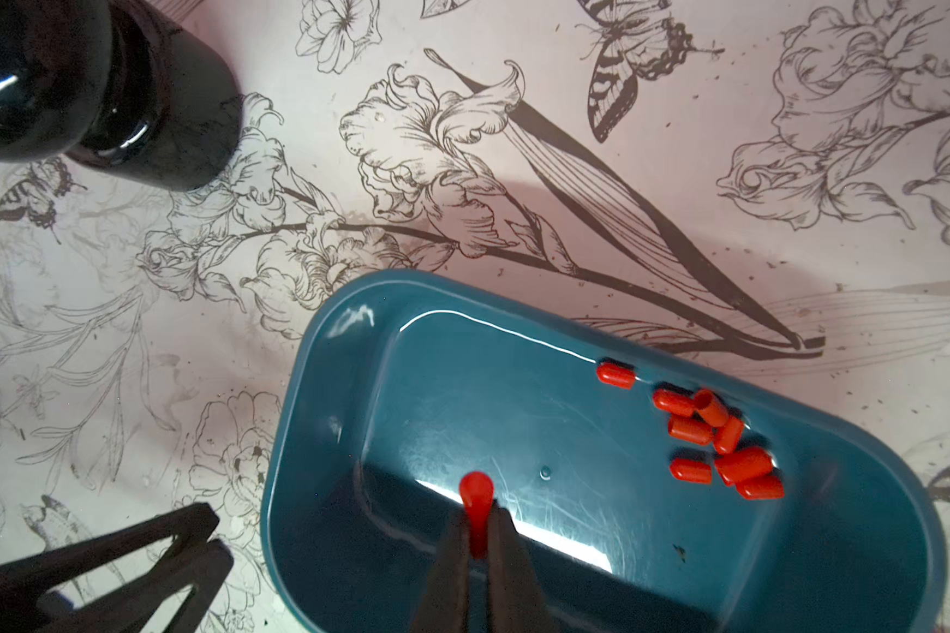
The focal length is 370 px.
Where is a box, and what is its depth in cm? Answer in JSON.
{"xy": [327, 397], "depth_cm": 18.6}
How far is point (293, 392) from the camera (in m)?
0.162
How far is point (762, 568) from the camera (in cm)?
18.6
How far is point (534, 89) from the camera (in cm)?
19.7
